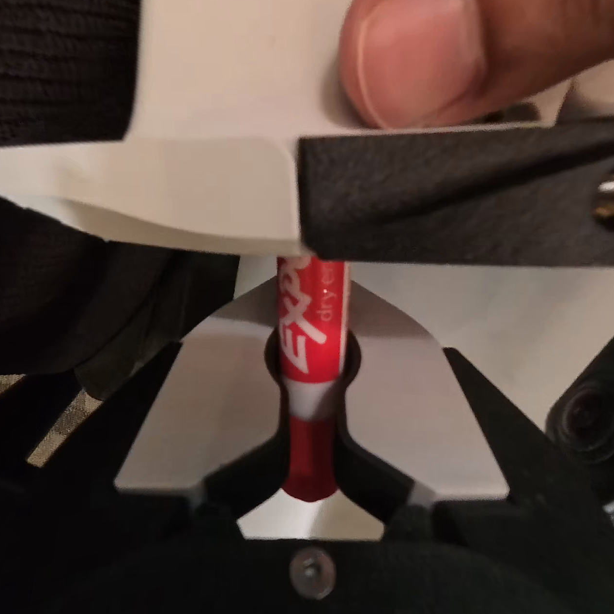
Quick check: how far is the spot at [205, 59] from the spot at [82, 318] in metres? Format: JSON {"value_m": 0.231}
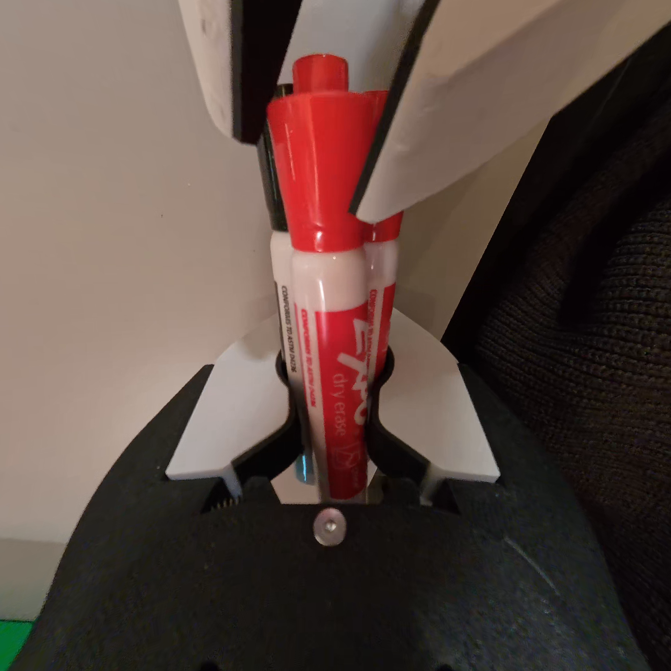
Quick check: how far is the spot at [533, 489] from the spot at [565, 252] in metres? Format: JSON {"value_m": 0.159}
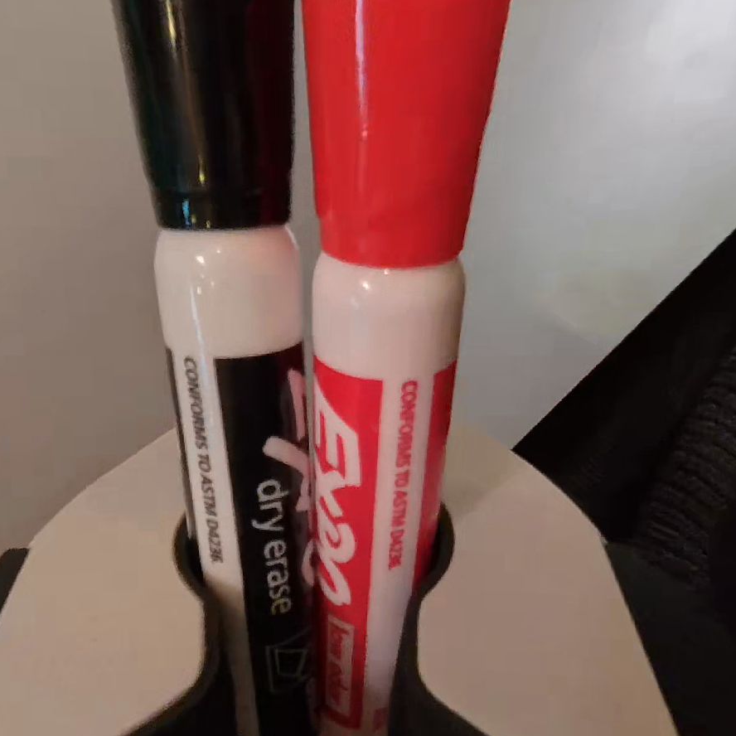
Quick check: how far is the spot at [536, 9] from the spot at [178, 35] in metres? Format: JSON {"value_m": 0.225}
